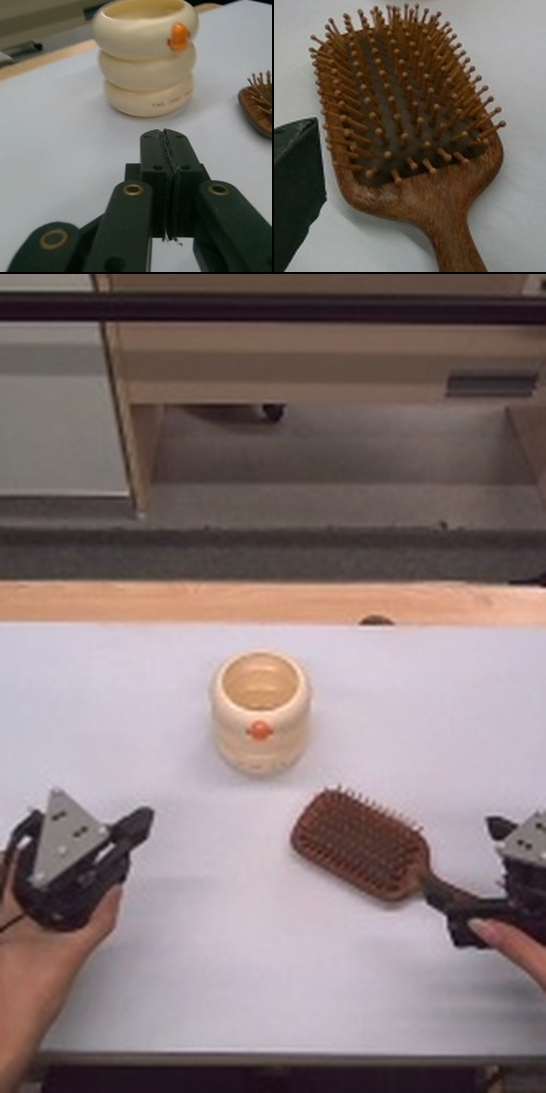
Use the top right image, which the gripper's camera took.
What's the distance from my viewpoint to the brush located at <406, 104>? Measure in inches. 7.3 in
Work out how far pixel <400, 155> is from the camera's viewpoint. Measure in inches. 6.7 in
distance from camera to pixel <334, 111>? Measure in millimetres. 187 mm
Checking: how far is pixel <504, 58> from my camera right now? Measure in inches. 9.3 in
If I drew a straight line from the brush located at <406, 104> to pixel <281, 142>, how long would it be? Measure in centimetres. 10.7 cm
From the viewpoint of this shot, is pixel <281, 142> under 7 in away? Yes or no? yes
